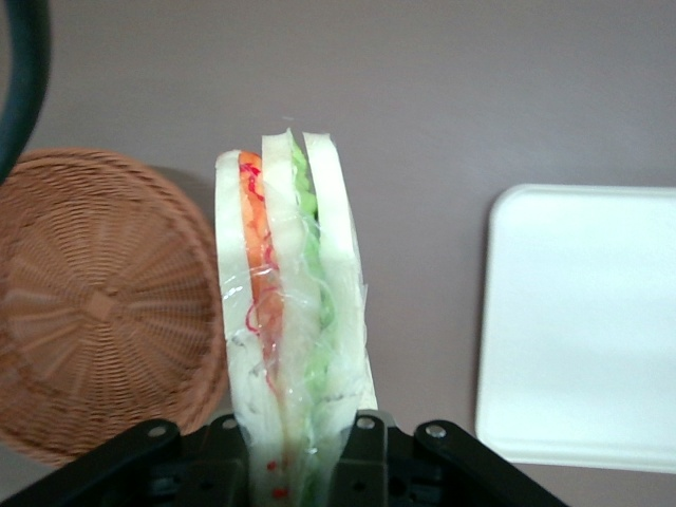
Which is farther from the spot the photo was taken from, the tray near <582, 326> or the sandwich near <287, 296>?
The tray.
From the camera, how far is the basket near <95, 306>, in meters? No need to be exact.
0.40 meters.
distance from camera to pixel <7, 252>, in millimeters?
400 millimeters.
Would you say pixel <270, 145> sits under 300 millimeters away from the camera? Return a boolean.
True
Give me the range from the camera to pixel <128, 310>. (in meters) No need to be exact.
0.40 meters.
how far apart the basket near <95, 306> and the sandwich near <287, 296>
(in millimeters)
350 millimeters.
